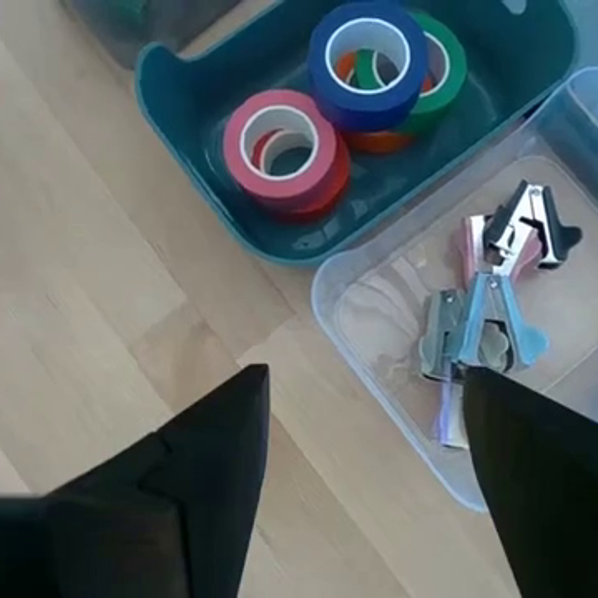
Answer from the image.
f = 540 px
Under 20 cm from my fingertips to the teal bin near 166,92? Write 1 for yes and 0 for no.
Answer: 0
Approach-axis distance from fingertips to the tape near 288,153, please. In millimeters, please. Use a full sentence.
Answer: Ignoring sideways offset, the tape near 288,153 is ahead of the fingertips along the tool axis by 247 mm.
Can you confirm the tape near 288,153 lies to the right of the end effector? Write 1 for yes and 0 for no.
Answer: 0
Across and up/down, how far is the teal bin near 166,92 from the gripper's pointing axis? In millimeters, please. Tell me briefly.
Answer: Move the gripper 95 mm left and 57 mm up.
